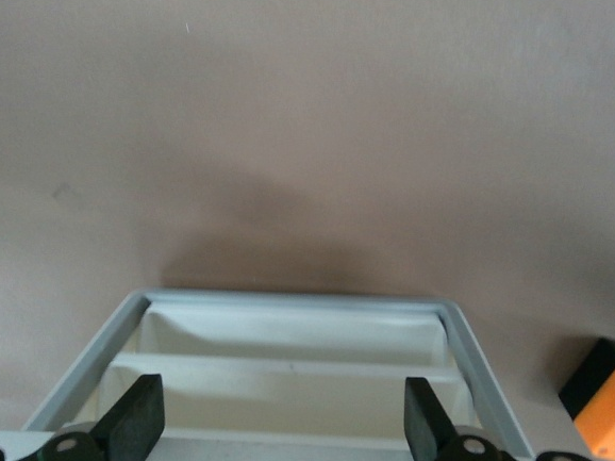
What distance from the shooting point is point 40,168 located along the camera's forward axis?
0.337 m

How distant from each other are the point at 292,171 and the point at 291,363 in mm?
142

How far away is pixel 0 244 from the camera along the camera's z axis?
0.370m

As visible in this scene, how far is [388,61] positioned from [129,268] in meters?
0.276

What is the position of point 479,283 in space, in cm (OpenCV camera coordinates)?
(14.5, 4.5, 34.4)

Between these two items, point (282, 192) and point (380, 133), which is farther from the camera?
point (282, 192)

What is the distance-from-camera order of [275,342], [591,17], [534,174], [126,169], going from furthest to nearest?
[275,342], [126,169], [534,174], [591,17]

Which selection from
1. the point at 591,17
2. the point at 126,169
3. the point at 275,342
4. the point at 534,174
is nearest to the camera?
the point at 591,17

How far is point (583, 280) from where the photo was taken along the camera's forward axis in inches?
13.14

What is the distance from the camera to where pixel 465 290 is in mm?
347

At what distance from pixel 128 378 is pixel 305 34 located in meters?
0.269

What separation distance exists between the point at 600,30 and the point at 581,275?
181mm

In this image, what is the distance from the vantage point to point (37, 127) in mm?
324

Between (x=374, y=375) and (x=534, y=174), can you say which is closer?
(x=374, y=375)

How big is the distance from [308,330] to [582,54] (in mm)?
280

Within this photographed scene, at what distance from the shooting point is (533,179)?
30.5 centimetres

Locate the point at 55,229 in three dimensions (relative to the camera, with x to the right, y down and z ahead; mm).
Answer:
(-220, -1, 359)

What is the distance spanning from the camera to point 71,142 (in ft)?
1.069

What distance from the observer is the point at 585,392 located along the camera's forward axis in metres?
0.353

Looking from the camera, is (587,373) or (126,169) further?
(587,373)

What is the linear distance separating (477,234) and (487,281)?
0.149ft

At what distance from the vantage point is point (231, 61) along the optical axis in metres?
0.292

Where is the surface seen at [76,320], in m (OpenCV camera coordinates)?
(-0.226, 0.088, 0.397)
